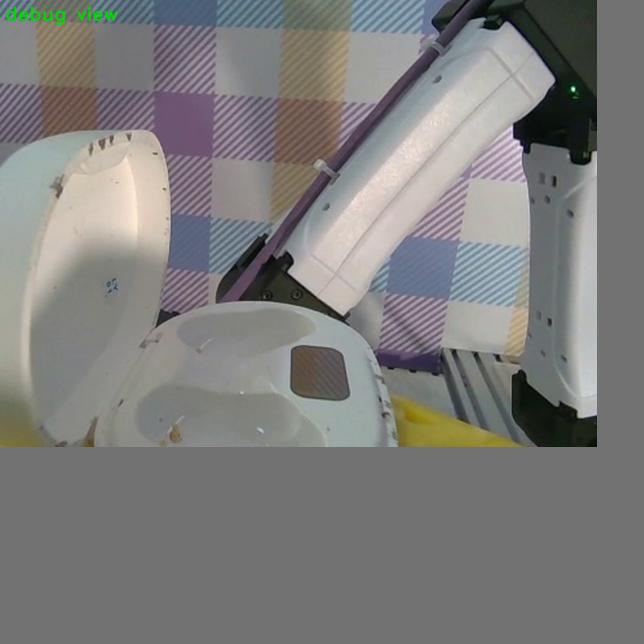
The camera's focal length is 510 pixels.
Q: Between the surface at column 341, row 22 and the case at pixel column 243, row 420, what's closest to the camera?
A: The case at pixel column 243, row 420.
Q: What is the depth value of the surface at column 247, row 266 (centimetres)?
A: Approximately 32.4 cm.
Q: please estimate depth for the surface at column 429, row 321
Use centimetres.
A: Approximately 75.3 cm.
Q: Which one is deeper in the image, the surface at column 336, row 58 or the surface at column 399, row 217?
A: The surface at column 336, row 58.
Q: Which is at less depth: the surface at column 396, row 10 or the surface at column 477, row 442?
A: The surface at column 477, row 442.
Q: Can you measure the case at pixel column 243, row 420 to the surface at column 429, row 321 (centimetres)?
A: Approximately 72.8 cm.
